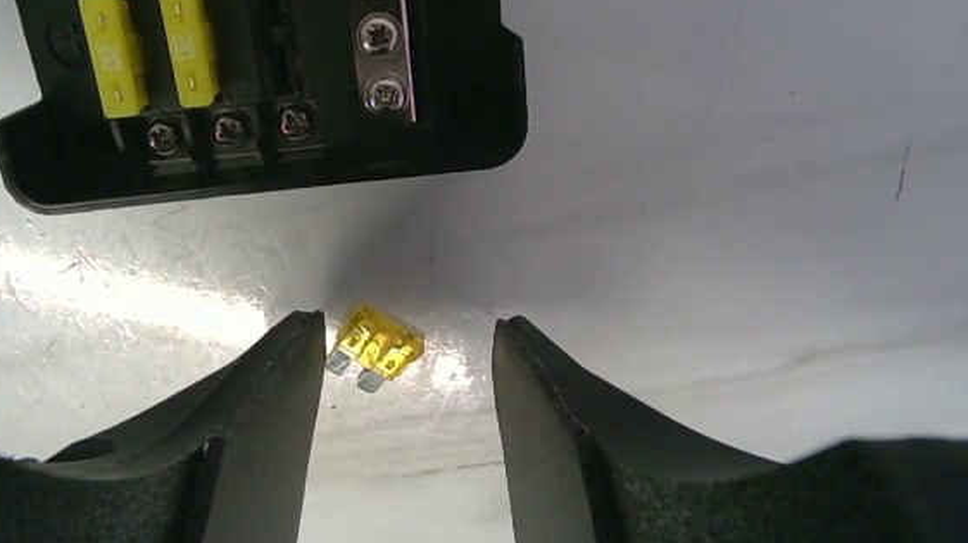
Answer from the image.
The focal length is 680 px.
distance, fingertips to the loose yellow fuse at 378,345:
0.4 in
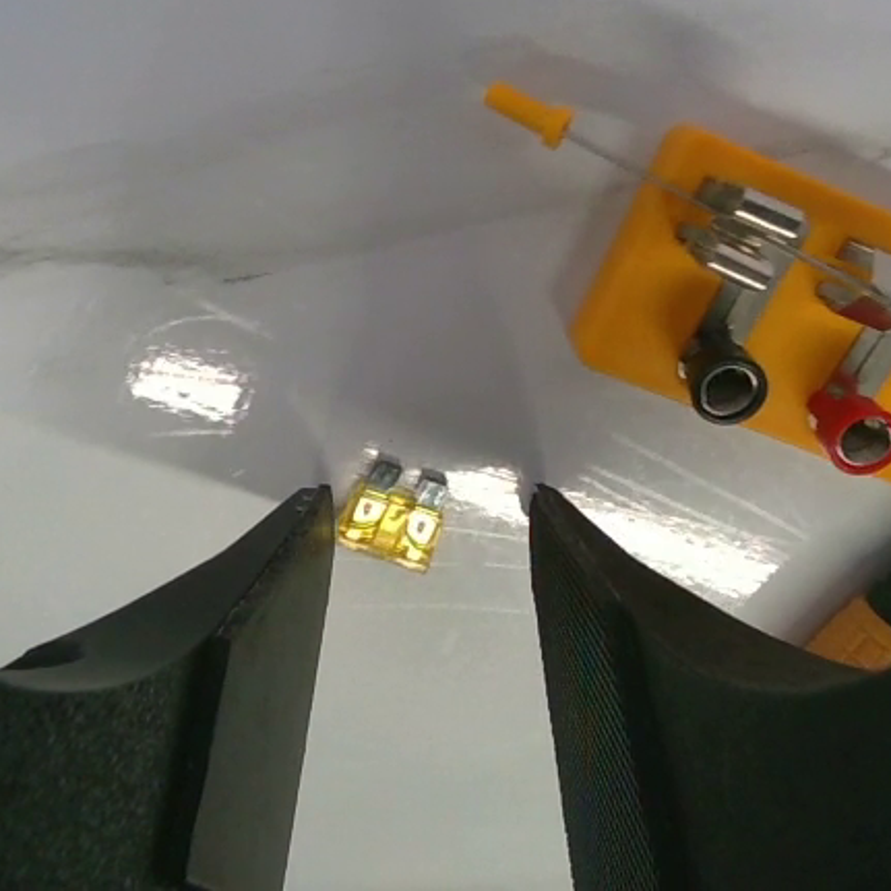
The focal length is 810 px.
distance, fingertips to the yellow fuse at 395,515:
0.2 in
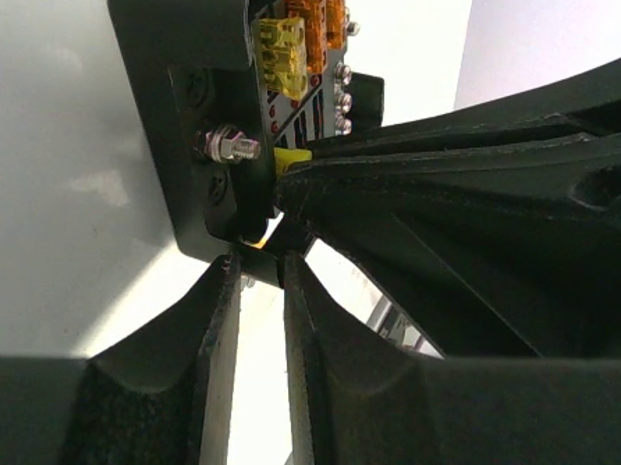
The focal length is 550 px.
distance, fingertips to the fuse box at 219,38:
2.6 in
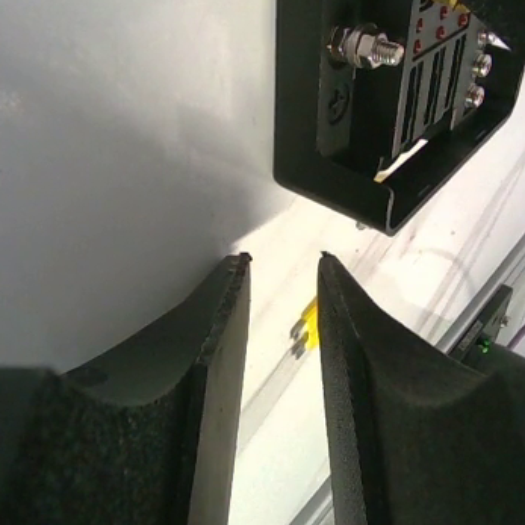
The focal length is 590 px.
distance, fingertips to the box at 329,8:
2.5 in
